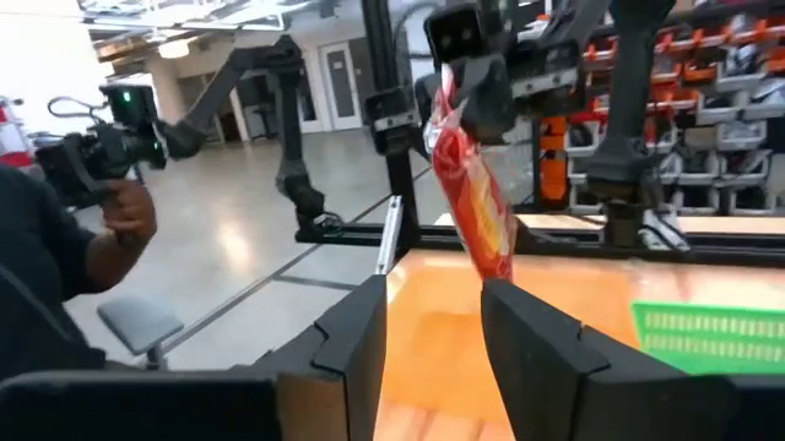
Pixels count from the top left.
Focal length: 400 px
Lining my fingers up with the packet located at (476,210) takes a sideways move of 0.035 meters to the right.
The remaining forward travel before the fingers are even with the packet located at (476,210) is 0.112 meters.
